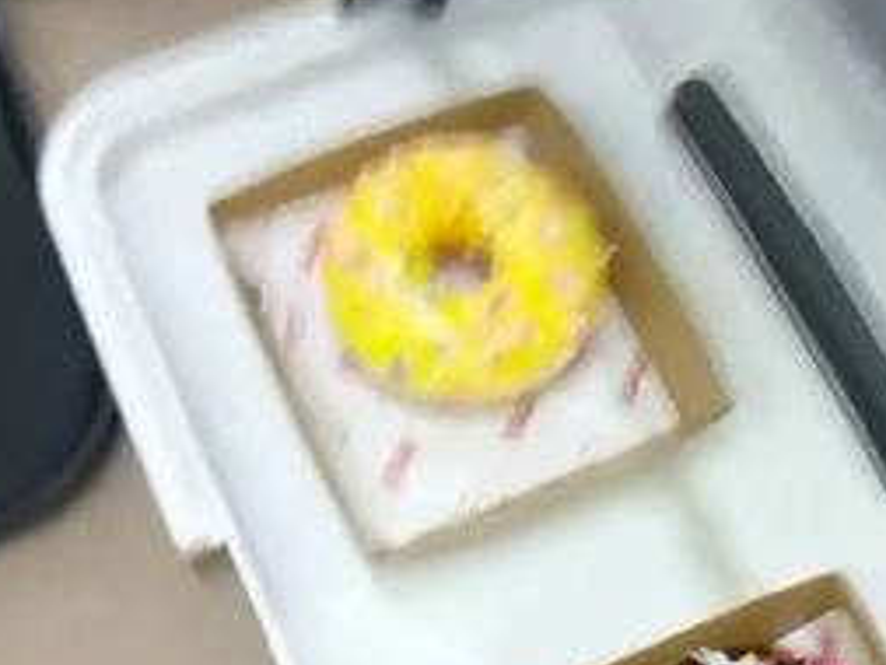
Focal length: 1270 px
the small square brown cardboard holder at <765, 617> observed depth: 37.6 cm
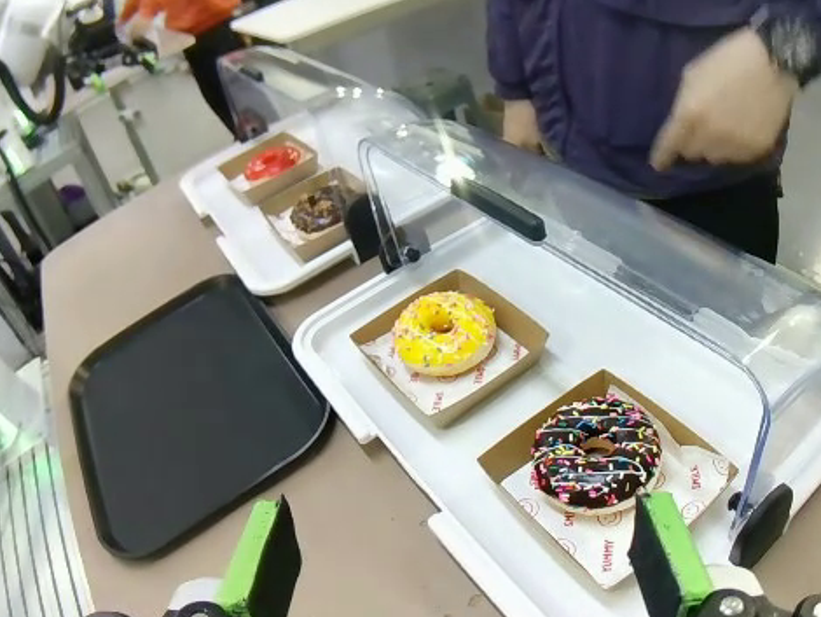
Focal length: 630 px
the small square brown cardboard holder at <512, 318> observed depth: 57.1 cm
